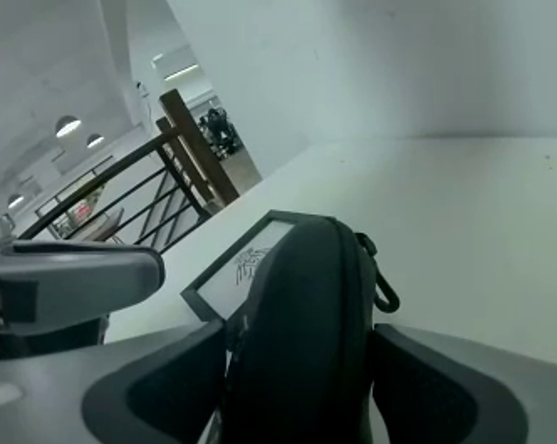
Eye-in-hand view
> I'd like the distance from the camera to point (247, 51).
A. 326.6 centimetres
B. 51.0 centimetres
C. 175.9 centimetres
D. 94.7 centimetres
B.
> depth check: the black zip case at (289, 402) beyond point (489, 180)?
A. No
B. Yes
A.
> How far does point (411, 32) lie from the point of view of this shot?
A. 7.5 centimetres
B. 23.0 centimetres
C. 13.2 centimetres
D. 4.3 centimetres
B.
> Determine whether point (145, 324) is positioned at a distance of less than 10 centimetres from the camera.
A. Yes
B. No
B.
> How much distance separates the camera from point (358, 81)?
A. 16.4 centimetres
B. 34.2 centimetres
B.
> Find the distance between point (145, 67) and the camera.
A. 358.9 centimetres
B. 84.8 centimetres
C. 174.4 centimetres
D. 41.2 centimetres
A.
